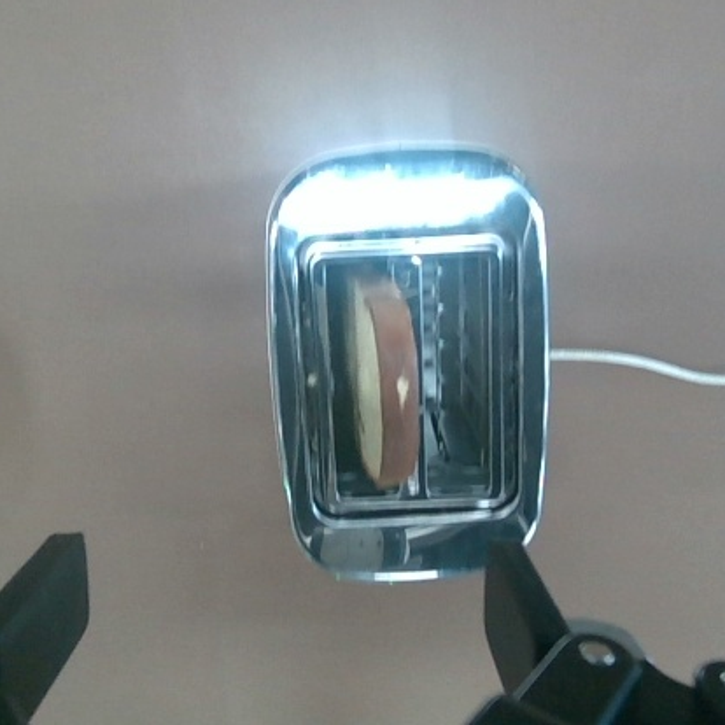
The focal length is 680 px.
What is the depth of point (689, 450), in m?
0.57
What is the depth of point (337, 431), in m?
0.39
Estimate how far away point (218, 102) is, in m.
0.53
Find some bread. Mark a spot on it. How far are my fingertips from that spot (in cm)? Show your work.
Where the fingertips would meet: pixel (294, 554), depth ~ 16.4 cm
Bread: pixel (382, 358), depth ~ 32.4 cm
Ahead = object depth - fingertip depth = 32.4 - 16.4 = 16.0 cm
Right of the fingertips ~ 3.2 cm
Down from the fingertips ~ -3.6 cm
Distance = sqrt(ahead**2 + right**2 + down**2) = sqrt(16.0**2 + 3.2**2 + (-3.6)**2) = 16.7 cm
